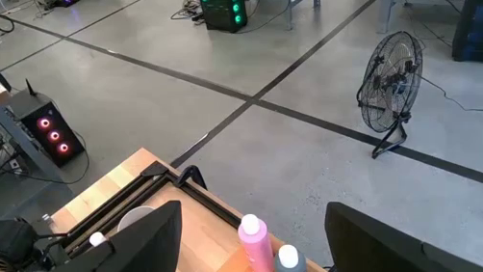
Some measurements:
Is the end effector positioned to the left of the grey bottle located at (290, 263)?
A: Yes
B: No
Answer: A
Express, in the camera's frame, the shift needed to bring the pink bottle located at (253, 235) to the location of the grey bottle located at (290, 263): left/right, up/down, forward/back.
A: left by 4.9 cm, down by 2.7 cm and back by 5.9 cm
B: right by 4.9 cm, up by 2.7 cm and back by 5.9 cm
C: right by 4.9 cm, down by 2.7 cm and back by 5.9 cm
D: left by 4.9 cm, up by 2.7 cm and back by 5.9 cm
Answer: C
